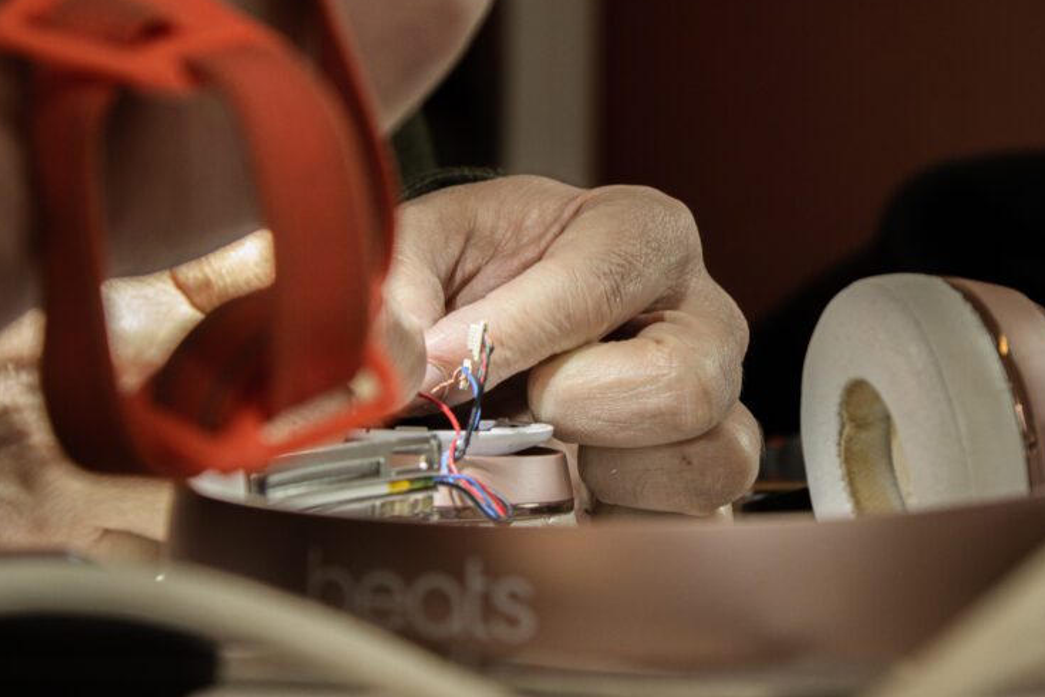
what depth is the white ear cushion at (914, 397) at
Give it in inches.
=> Roughly 26.2 in from the viewpoint.
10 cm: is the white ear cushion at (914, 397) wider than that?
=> no
